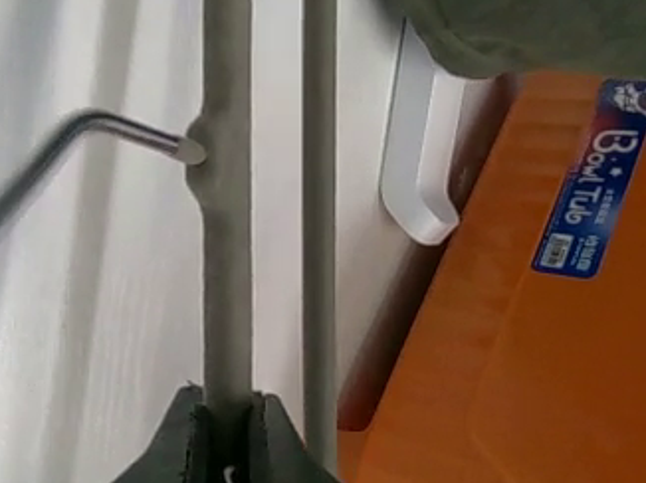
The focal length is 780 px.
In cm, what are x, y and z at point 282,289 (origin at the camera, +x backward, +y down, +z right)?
(-30.3, 1.9, -1.6)

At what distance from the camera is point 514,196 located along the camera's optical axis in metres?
0.40

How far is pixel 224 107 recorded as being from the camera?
0.12 meters

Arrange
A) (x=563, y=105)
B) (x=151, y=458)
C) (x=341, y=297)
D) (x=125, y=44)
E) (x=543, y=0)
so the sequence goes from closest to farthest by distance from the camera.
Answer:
(x=151, y=458), (x=125, y=44), (x=543, y=0), (x=341, y=297), (x=563, y=105)

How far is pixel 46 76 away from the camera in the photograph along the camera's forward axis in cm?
19.2

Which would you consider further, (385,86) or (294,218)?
(385,86)

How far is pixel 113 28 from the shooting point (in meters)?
0.21

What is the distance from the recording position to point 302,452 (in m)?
0.11

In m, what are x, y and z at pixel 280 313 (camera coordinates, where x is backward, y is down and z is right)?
(-0.305, 0.029, -0.017)

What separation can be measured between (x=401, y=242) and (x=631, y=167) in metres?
0.11

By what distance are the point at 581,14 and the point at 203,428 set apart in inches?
8.74

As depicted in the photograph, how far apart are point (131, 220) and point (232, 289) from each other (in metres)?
0.11

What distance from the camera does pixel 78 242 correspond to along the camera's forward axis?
208 millimetres

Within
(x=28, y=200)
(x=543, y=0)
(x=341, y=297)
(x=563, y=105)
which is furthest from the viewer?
(x=563, y=105)

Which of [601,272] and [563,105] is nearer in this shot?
[601,272]

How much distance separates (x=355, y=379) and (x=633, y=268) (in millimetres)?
131

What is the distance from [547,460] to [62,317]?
0.652 feet

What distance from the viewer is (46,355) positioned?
0.20 m

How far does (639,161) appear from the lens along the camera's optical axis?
14.92 inches

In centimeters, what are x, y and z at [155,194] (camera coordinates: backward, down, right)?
(-23.3, -1.4, -5.1)

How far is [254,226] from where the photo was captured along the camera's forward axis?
0.917ft
